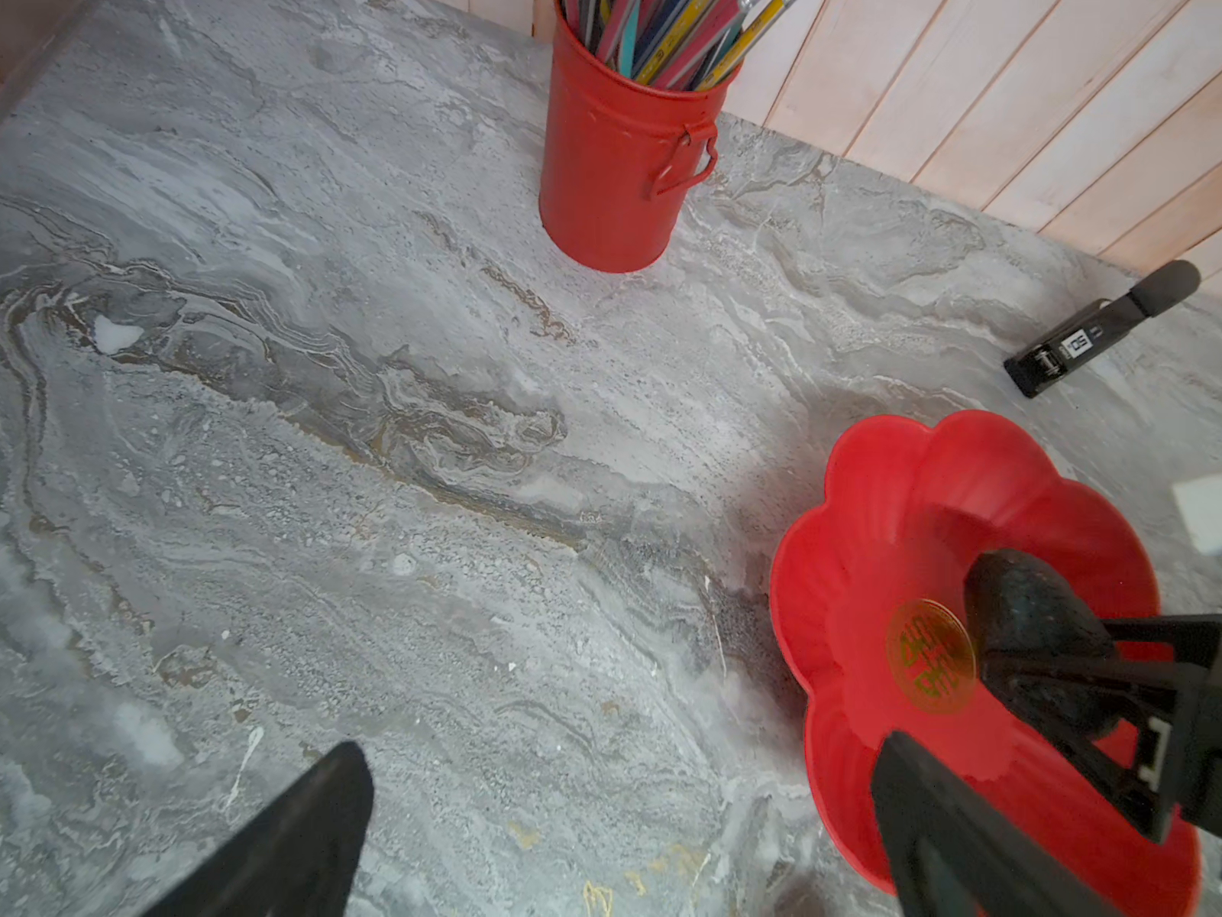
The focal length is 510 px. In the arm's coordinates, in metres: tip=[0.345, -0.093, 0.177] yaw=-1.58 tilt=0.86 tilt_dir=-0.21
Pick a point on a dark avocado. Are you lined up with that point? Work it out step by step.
Dark avocado: pixel (1030, 613)
Going straight down, the gripper lands at: (537, 720)
Gap right in the image ≈ 0.248 m
Gap up in the image ≈ 0.043 m
Image right, in the arm's axes = (cos(yaw), sin(yaw)) = (cos(-1.58), sin(-1.58)) = (-0.009, -1.000)
Image up, in the arm's axes = (-sin(yaw), cos(yaw)) = (1.000, -0.009)
Move = gap right × image right + gap up × image up = 0.248 × (-0.009, -1.000) + 0.043 × (1.000, -0.009) = (0.041, -0.248) m
Goal = tip + move = (0.345, -0.093) + (0.041, -0.248) = (0.386, -0.341) m
Length of the move = √(0.041² + (-0.248)²) = 0.251 m
Lined up (within 0.02 m)? 0.251 ≥ 0.02, so no
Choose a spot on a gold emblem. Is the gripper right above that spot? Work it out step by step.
Gold emblem: pixel (931, 659)
Going straight down, the gripper lands at: (537, 720)
Gap right in the image ≈ 0.226 m
Gap up in the image ≈ 0.025 m
Image right, in the arm's axes = (cos(yaw), sin(yaw)) = (cos(-1.58), sin(-1.58)) = (-0.009, -1.000)
Image up, in the arm's axes = (-sin(yaw), cos(yaw)) = (1.000, -0.009)
Move = gap right × image right + gap up × image up = 0.226 × (-0.009, -1.000) + 0.025 × (1.000, -0.009) = (0.023, -0.226) m
Goal = tip + move = (0.345, -0.093) + (0.023, -0.226) = (0.368, -0.319) m
Length of the move = √(0.023² + (-0.226)²) = 0.227 m
Lined up (within 0.02 m)? 0.227 ≥ 0.02, so no
